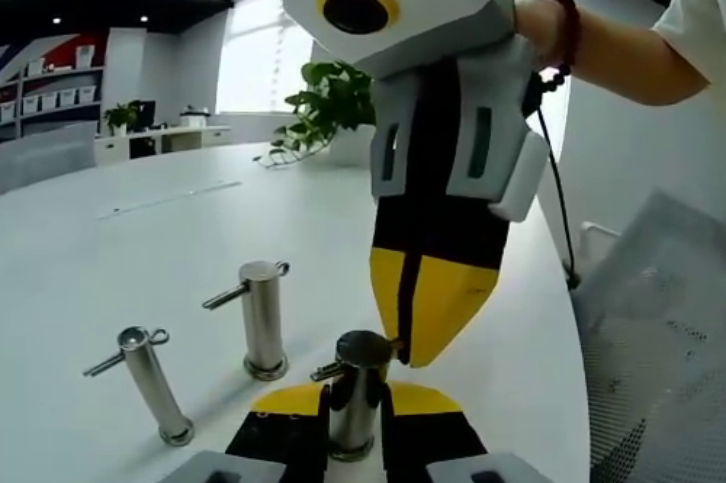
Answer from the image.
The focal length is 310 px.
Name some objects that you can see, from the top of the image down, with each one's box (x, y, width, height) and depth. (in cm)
green potted plant: [256, 61, 120, 104]; 78.2 cm
green potted plant: [103, 102, 35, 34]; 229.4 cm
white desk: [94, 126, 137, 39]; 204.2 cm

